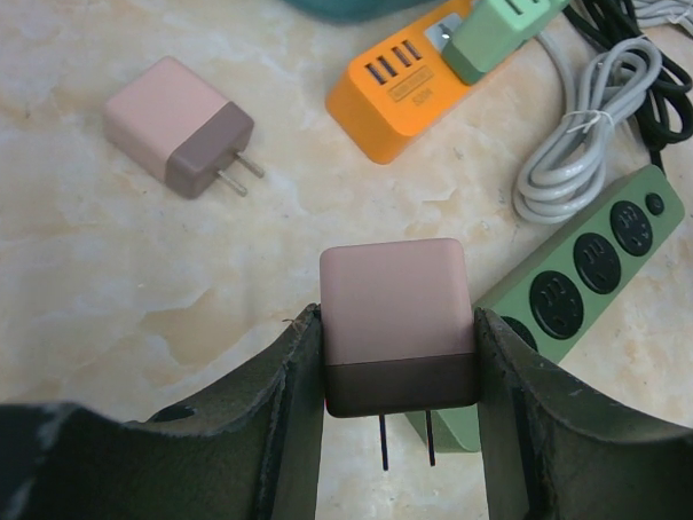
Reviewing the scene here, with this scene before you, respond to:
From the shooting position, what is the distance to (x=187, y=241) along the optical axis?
220mm

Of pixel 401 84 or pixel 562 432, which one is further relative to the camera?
pixel 401 84

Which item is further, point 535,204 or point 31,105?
point 535,204

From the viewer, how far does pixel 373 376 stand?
0.413 ft

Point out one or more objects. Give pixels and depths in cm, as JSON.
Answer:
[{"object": "worktop", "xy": [48, 278], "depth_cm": 19.8}, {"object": "green power strip", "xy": [585, 274], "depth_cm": 26.0}, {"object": "pink-and-brown plug", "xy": [395, 301], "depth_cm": 12.9}]

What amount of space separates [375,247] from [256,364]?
47 mm

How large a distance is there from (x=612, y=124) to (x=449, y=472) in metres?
0.232

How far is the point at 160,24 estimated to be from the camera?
0.803ft

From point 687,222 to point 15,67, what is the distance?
0.432 meters

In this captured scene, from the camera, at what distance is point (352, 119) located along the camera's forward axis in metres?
0.256

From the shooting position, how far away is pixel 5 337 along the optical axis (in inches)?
7.40

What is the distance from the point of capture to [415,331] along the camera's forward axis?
0.126 meters

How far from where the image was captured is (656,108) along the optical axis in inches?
13.44

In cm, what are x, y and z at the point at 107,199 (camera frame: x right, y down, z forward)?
(-9.7, -2.5, 21.3)

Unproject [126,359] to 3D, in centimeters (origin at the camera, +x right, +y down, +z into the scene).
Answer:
(-8.3, 3.8, 19.9)

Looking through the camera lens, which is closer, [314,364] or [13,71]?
[314,364]

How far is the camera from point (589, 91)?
327 mm

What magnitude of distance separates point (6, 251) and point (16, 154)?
0.040 m
